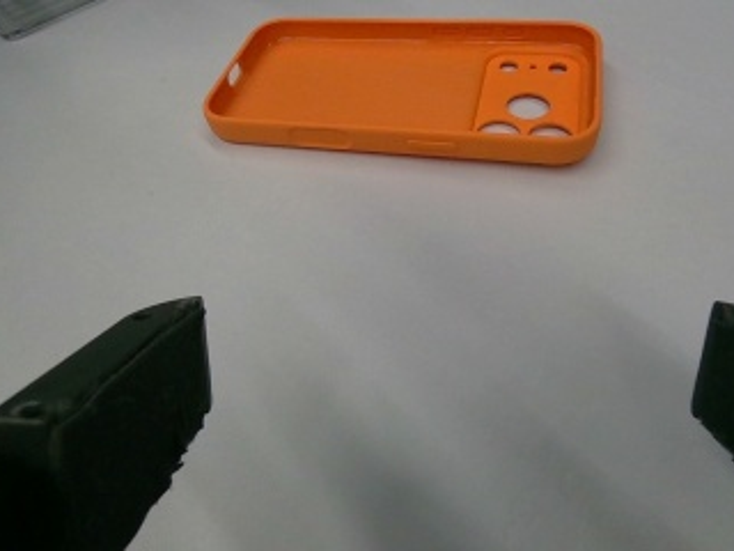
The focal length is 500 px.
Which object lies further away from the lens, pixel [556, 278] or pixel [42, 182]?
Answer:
pixel [42, 182]
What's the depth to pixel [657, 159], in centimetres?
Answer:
16.8
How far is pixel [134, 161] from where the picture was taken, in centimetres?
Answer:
20.9
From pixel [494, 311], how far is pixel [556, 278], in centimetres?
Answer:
2.2
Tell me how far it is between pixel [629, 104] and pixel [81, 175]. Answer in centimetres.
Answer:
22.0
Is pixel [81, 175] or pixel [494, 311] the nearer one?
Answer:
pixel [494, 311]
